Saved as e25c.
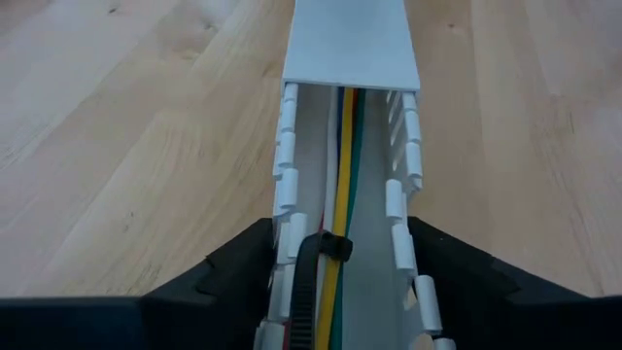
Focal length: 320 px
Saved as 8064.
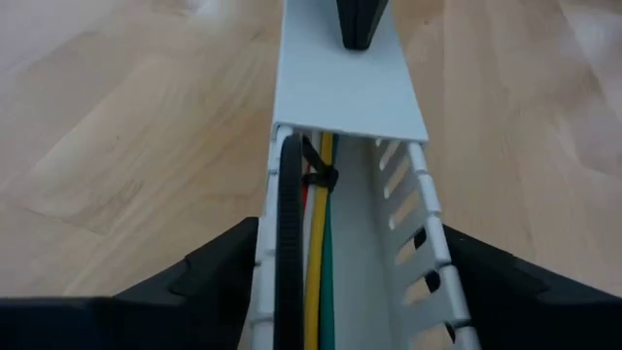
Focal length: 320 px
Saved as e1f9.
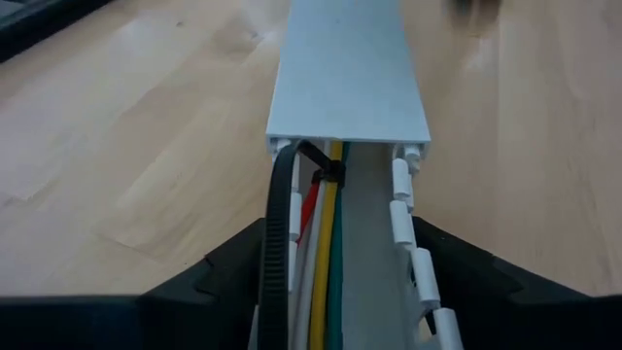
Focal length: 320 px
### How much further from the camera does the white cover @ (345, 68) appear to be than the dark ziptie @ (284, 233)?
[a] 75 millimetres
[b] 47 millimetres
b

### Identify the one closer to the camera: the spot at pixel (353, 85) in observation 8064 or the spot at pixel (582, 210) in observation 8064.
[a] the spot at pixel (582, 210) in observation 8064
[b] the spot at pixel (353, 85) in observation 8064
b

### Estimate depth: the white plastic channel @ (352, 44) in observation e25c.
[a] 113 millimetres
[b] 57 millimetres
a

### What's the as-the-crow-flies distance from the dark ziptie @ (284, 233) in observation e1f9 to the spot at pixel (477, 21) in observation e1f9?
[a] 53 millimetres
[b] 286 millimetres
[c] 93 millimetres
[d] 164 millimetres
b

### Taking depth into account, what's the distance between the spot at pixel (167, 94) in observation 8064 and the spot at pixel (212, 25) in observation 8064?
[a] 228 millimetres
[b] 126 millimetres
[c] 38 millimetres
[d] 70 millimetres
d

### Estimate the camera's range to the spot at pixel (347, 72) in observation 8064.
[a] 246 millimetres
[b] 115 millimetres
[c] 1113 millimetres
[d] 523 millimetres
b

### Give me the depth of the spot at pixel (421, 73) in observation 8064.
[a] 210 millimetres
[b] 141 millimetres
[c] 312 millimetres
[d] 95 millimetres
a

